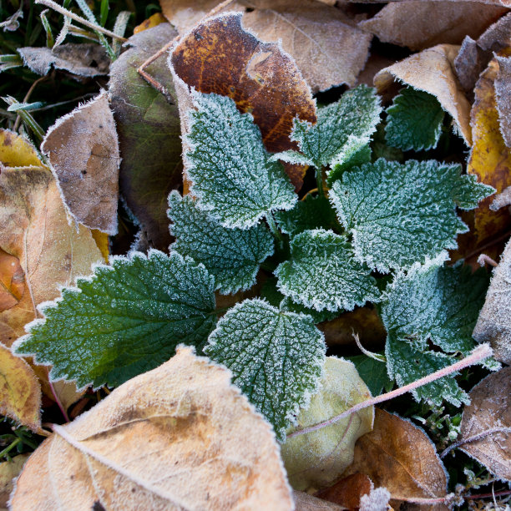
The range from the camera to the dry brown leaf @ [88, 163] is 20 centimeters.
The z-distance from the camera to the nettle plant @ [302, 255] is 20 centimeters.
The distance of the surface at [405, 35] from the dry brown leaf @ [88, 163] is about 10 centimeters.
The nettle plant @ [302, 255] and the curled dry leaf @ [244, 80] are 5 centimeters apart.
Of the plant stem @ [396, 392] and the surface at [405, 35], the more remote from the camera is the surface at [405, 35].
The camera depth at the dead leaf @ [147, 134] is 22 centimeters.
The camera depth at the curled dry leaf @ [244, 80] is 21 centimeters.
